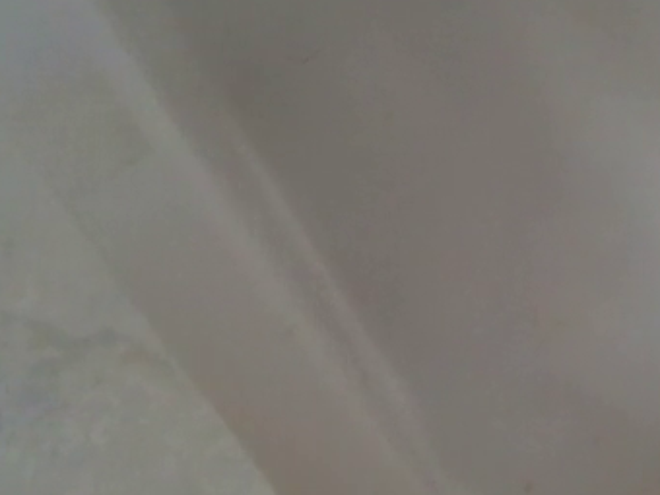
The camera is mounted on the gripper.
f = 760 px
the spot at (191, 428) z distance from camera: 5.7 in
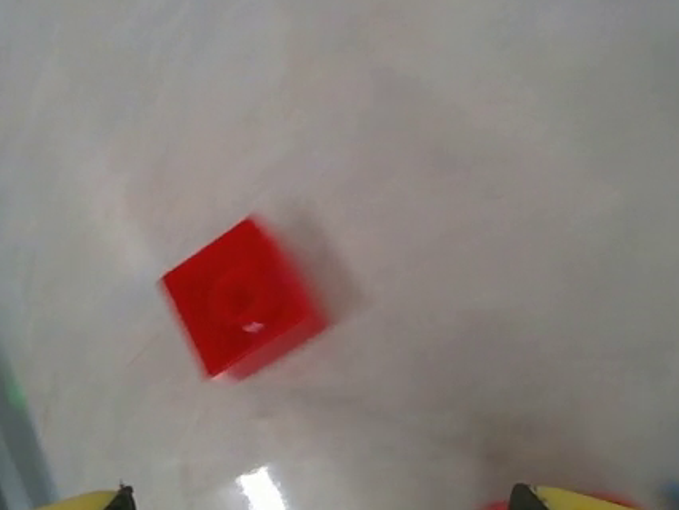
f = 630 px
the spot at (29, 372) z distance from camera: 7.7 in
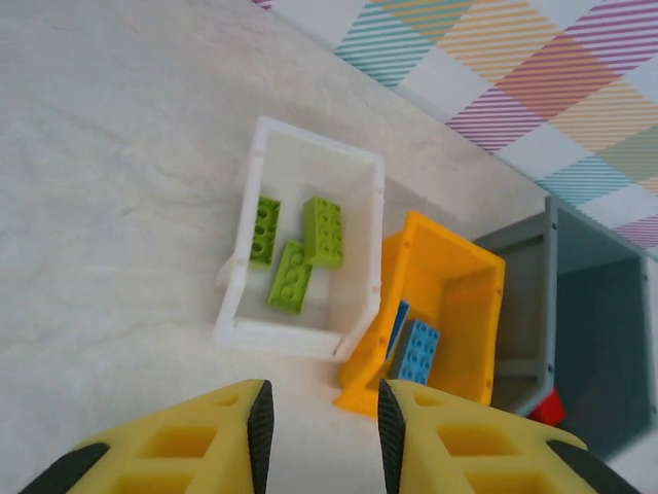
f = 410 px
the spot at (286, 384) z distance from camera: 14.0 in
